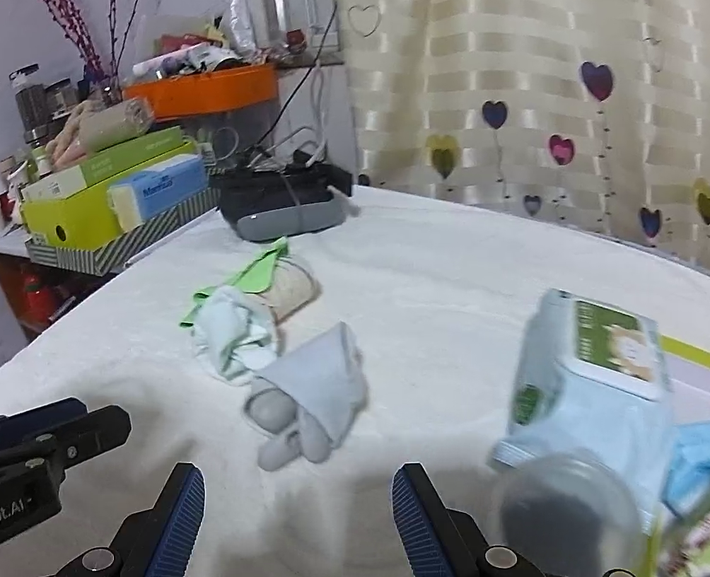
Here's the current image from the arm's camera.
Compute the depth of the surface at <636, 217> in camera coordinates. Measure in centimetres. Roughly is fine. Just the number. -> 59
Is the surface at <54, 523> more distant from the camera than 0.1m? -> yes
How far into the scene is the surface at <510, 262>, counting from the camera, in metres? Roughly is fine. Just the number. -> 0.43
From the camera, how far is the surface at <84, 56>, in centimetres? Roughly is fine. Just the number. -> 77
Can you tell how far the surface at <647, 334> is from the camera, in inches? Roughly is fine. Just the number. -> 9
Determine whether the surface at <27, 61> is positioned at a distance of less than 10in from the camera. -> no
